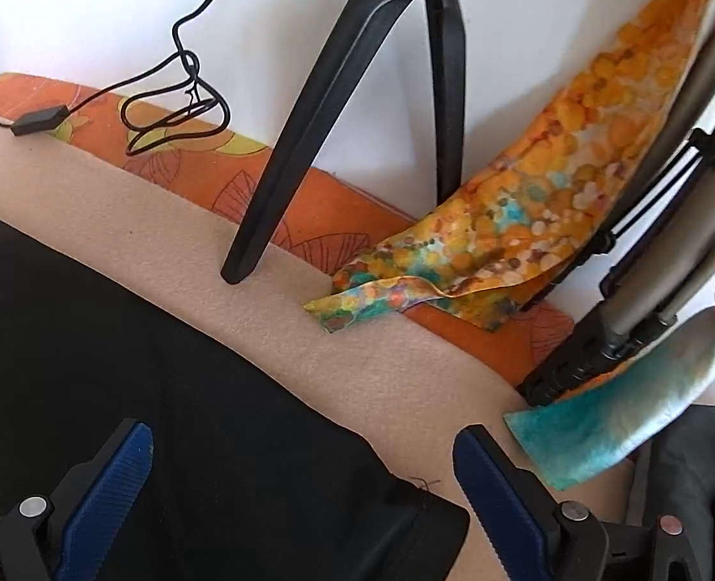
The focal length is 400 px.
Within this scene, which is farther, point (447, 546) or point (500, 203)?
point (500, 203)

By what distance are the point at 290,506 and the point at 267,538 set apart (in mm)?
14

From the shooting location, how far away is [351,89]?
142 millimetres

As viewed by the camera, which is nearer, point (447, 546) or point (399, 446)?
point (447, 546)

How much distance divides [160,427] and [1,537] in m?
0.086

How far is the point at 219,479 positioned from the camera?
12.2 centimetres

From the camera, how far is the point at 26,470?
98mm

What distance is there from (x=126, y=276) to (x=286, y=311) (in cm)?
8.3

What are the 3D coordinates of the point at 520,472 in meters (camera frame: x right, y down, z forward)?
(0.042, 0.043, 0.085)

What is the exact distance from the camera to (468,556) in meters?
0.136

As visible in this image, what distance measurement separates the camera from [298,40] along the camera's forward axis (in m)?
0.203

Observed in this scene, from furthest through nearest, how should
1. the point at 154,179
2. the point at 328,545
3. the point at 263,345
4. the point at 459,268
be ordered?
the point at 154,179, the point at 459,268, the point at 263,345, the point at 328,545

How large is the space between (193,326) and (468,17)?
0.201 meters

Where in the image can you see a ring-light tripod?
(297,124)

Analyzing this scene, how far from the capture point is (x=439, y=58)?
0.148 metres

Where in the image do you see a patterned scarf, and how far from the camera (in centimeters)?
(477, 246), 19.0 centimeters

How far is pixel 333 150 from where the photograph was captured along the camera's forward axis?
24.6 cm

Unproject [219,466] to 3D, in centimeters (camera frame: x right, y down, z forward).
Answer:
(-4.8, 6.3, 12.5)

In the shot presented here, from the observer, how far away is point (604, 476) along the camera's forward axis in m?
0.176
